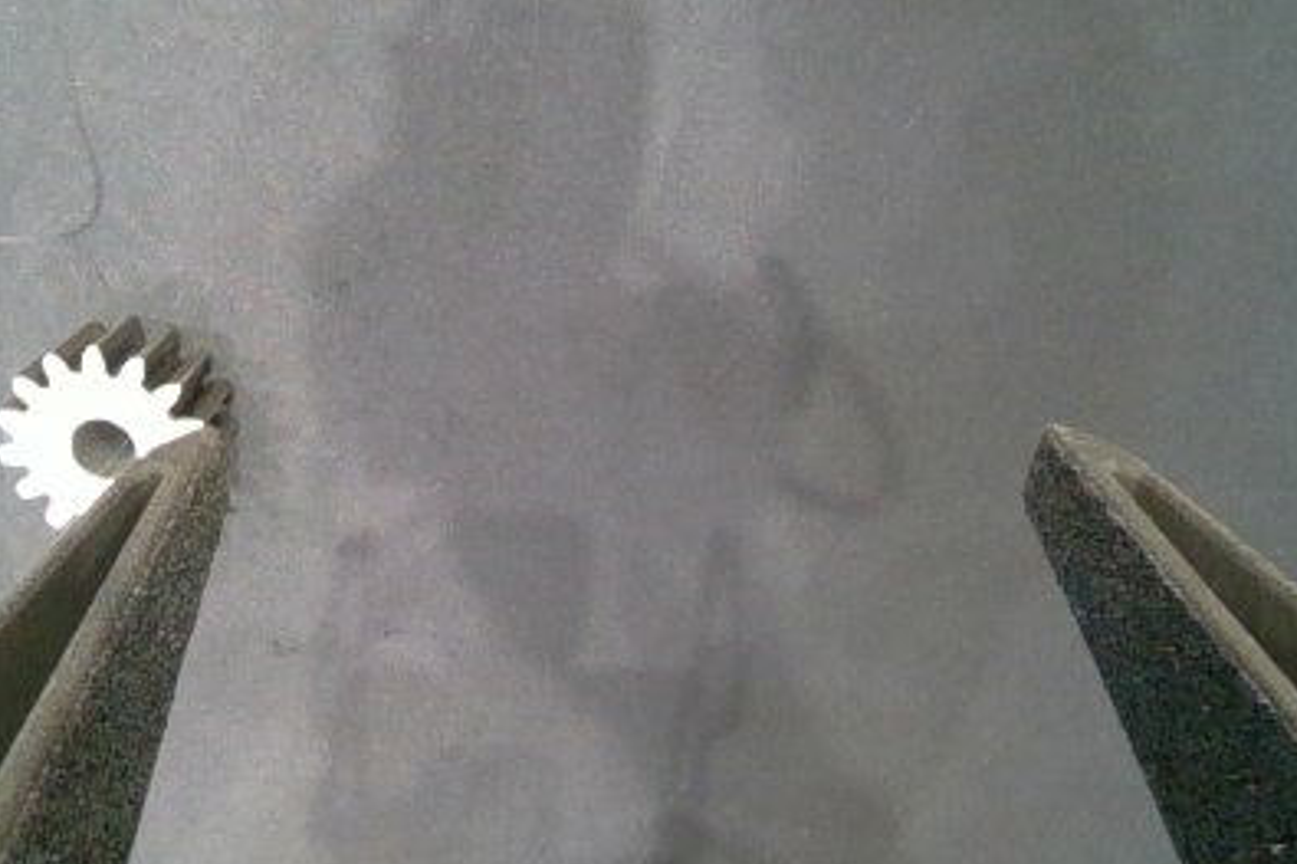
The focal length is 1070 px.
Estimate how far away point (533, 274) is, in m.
0.269
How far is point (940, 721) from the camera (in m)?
0.332
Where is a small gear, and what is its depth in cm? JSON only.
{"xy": [109, 395], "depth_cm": 24.7}
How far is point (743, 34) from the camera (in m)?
0.247
